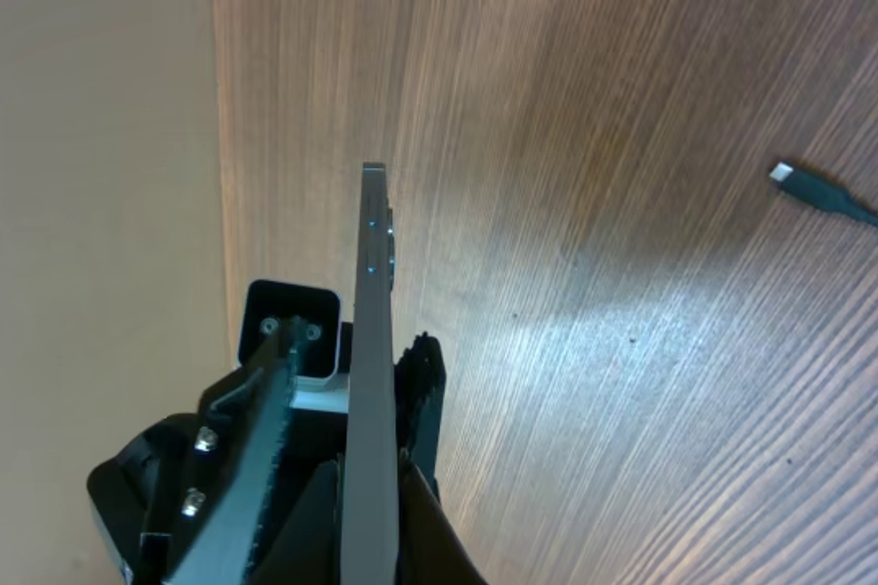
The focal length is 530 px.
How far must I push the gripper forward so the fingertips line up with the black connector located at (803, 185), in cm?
17.0 centimeters.

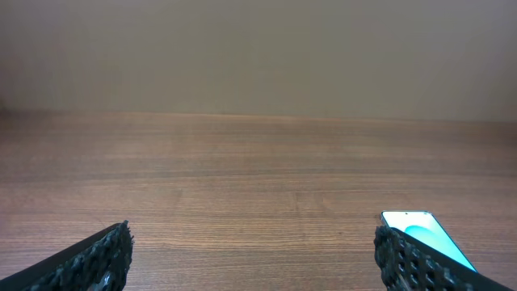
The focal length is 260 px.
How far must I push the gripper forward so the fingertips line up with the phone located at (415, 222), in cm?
18.6 centimeters.

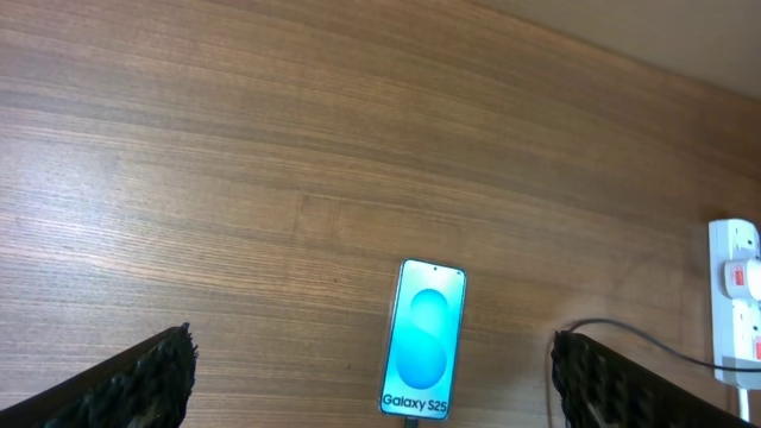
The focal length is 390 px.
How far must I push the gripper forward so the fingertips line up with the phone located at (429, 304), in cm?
23.3 centimeters.

